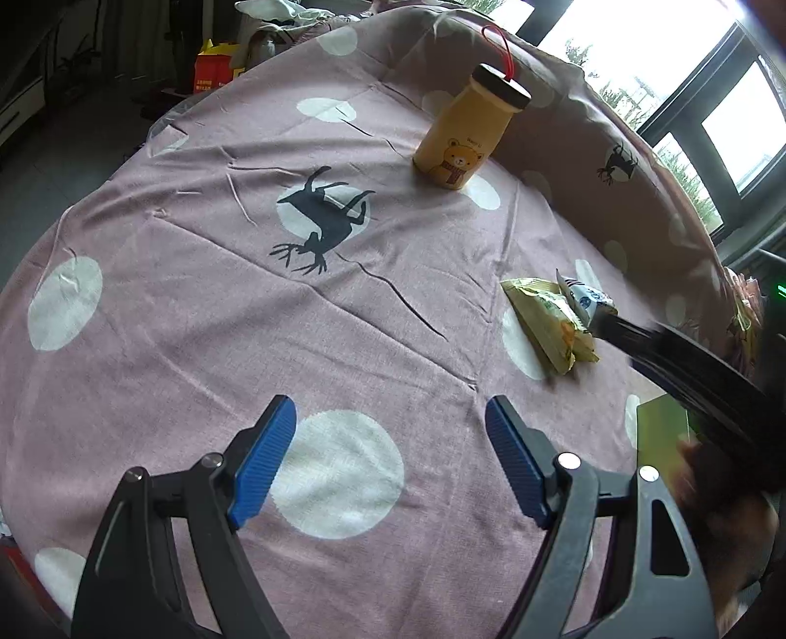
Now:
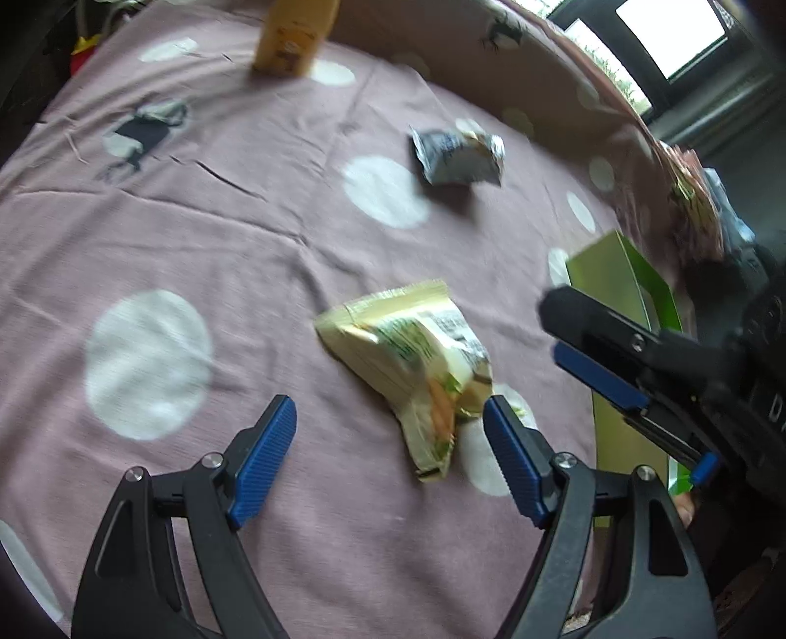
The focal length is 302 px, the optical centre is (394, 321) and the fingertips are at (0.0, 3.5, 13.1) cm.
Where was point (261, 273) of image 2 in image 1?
[443, 413]
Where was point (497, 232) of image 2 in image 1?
[596, 382]
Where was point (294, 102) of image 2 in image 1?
[459, 226]
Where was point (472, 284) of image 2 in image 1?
[575, 433]
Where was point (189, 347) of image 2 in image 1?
[384, 469]
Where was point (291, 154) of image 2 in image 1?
[462, 291]
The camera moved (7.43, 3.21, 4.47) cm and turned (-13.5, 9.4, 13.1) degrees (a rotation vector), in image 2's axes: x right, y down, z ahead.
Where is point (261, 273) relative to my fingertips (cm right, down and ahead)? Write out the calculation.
Match in image 1: (443, 413)
Lens distortion: too large to triangulate
Estimated depth ~ 13.9 cm
Right of the camera ~ -6.7 cm
Down from the camera ~ -2.4 cm
Offset = (right, down, depth) - fingertips = (-6.7, -2.4, 13.9) - (0.0, 3.5, 13.1) = (-6.7, -5.9, 0.8) cm
Between the fingers? no
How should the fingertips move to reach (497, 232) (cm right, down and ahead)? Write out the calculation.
Match in image 1: (596, 382)
Lens distortion: too large to triangulate
Estimated depth ~ 23.9 cm
Right of the camera ~ 8.8 cm
Down from the camera ~ -7.6 cm
Offset = (right, down, depth) - fingertips = (8.8, -7.6, 23.9) - (0.0, 3.5, 13.1) = (8.8, -11.1, 10.8) cm
Between the fingers? no
